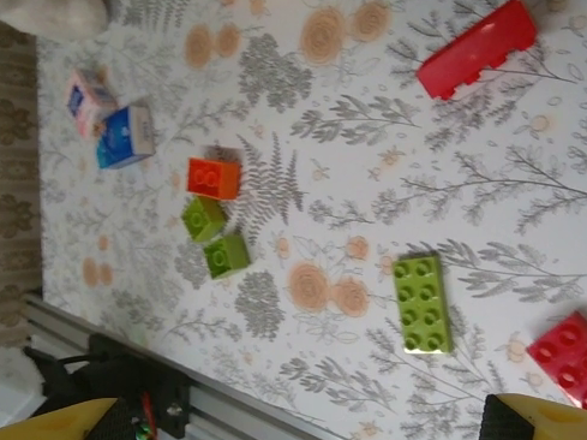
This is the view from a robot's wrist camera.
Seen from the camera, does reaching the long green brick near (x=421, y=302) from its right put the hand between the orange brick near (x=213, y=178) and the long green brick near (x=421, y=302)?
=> No
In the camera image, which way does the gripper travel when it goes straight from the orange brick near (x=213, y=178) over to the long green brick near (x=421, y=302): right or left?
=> Right
